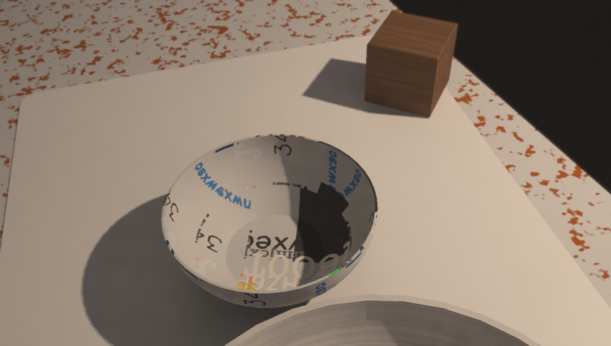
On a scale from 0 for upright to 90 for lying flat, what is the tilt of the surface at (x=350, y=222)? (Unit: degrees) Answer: 41 deg.
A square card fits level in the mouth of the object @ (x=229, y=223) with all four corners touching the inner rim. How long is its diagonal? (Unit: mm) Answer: 104 mm.
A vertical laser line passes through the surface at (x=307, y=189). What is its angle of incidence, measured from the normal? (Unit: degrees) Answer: 45 deg.
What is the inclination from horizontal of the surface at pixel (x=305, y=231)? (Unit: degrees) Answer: 0 deg.
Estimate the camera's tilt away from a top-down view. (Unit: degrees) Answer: 46 deg.
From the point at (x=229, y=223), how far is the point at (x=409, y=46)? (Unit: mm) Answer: 163 mm.
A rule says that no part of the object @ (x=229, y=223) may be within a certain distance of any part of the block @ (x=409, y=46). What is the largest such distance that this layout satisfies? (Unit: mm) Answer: 94 mm.
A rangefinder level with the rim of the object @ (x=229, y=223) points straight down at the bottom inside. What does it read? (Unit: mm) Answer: 38 mm.
